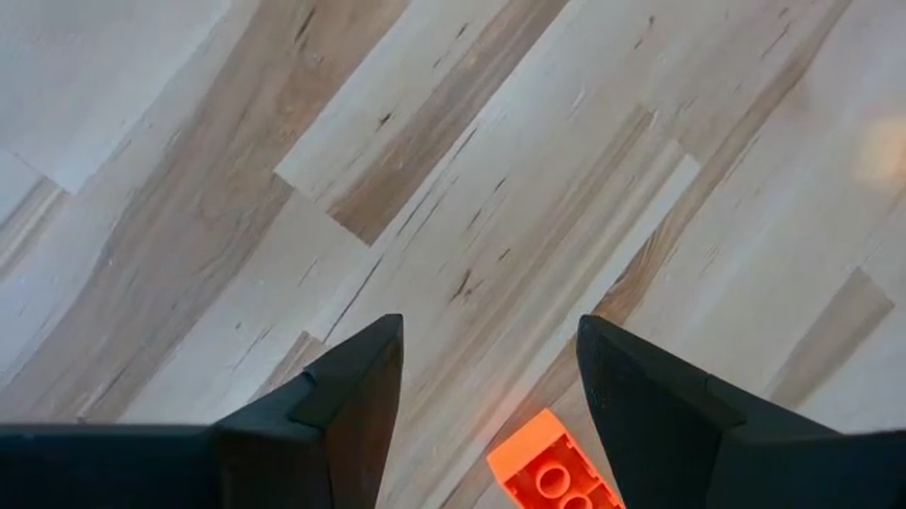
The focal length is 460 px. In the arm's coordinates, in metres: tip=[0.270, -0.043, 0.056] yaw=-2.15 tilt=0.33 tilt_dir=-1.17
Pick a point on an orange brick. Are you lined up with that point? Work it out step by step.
Orange brick: pixel (555, 474)
Going straight down, the gripper lands at: (448, 293)
Error right in the picture ≈ 0.038 m
Error up in the picture ≈ -0.069 m
Picture right, in the arm's axes = (cos(yaw), sin(yaw)) = (cos(-2.15), sin(-2.15)) = (-0.547, -0.837)
Picture up, in the arm's axes = (-sin(yaw), cos(yaw)) = (0.837, -0.547)
Move = error right * picture right + error up * picture up = 0.038 * (-0.547, -0.837) + (-0.069) * (0.837, -0.547) = (-0.079, 0.006) m
New position = tip + move = (0.270, -0.043) + (-0.079, 0.006) = (0.191, -0.037) m
Length of the move = sqrt((-0.079)^2 + 0.006^2) = 0.079 m
Lined up (within 0.02 m)? 0.079 >= 0.02, so no
